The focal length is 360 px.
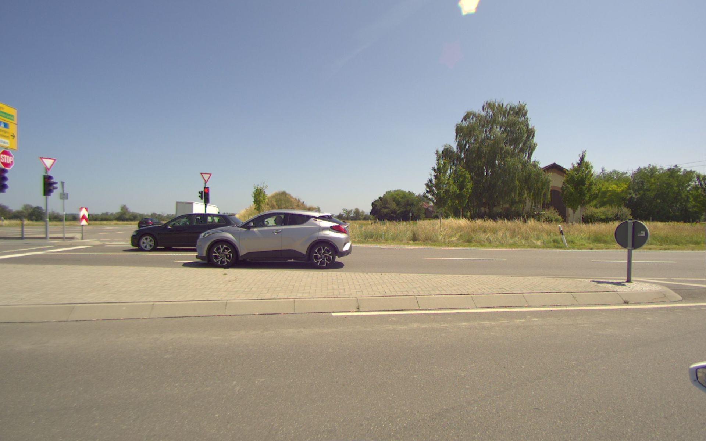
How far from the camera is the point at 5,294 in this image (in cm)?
525

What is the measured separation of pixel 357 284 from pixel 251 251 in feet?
13.9

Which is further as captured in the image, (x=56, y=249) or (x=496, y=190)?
(x=496, y=190)

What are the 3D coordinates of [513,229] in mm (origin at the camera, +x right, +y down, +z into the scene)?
(9554, 350, 21934)

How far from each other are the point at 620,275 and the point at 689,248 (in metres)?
10.9

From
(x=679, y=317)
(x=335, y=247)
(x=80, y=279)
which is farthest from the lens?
(x=335, y=247)

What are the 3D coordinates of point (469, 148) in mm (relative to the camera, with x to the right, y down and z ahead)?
(13967, -8820, 44584)

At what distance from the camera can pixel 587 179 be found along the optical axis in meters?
24.5

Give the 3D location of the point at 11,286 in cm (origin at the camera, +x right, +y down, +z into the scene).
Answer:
(-535, 94, 563)

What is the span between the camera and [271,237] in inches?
375

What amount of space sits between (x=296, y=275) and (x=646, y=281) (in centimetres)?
721

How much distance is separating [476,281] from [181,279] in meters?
5.50

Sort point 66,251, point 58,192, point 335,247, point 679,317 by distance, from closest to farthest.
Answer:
1. point 679,317
2. point 335,247
3. point 66,251
4. point 58,192

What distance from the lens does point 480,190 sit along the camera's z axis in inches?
1752

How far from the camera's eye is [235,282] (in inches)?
250

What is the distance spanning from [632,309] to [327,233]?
6535 millimetres

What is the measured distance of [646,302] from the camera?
255 inches

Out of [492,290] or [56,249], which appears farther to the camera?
[56,249]

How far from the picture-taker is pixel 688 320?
546cm

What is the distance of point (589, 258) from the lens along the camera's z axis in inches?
487

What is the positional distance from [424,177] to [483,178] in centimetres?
2262

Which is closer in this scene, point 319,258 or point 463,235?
point 319,258

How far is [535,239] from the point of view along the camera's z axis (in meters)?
20.7
